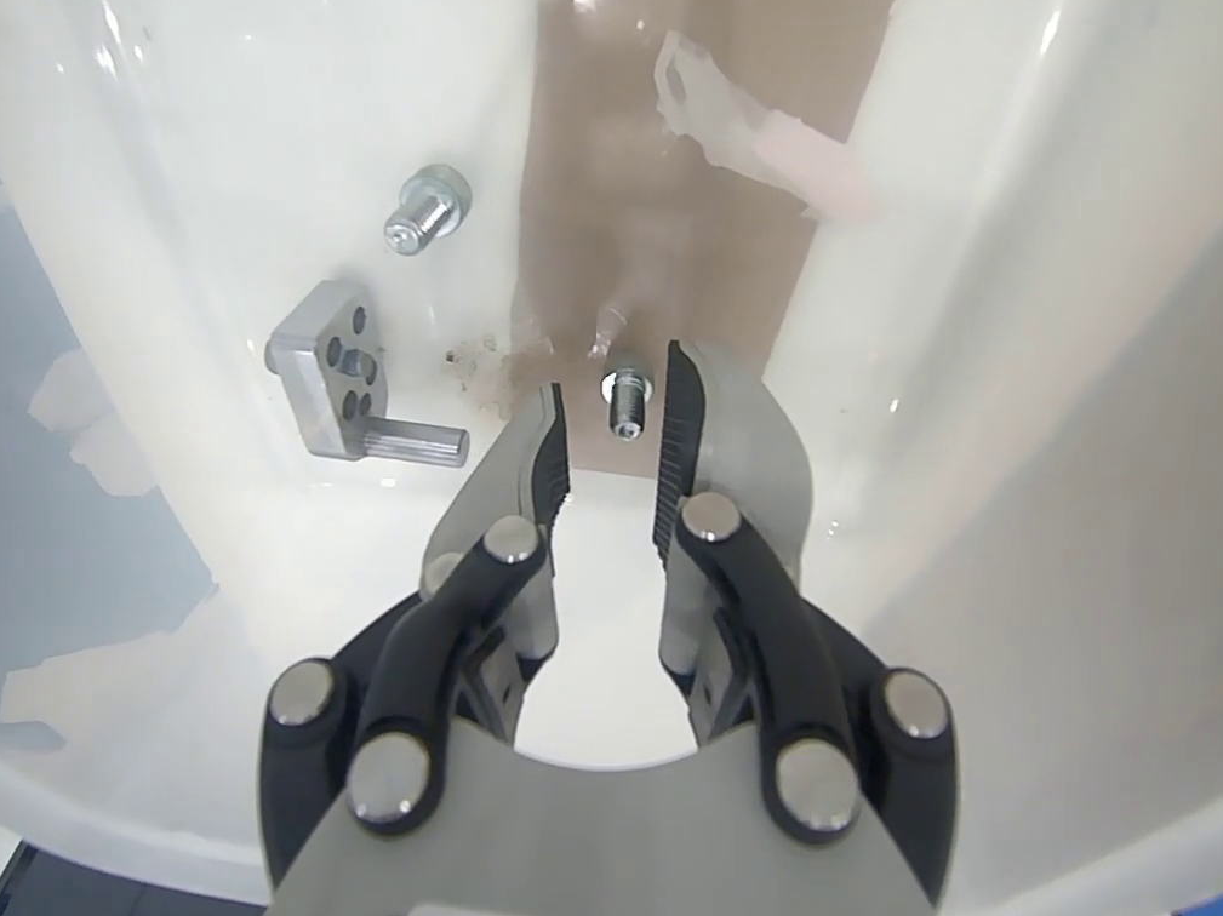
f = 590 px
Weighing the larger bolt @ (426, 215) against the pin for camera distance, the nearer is the larger bolt.
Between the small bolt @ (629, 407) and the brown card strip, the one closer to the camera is the brown card strip.
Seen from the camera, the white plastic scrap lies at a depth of 11 centimetres.
